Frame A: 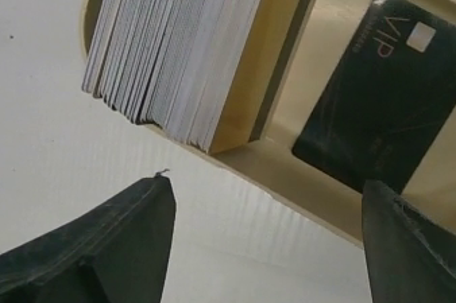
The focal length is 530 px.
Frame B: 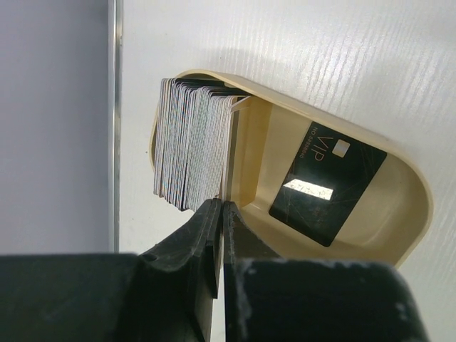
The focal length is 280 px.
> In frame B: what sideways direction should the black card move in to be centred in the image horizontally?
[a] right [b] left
b
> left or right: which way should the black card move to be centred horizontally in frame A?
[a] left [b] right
a
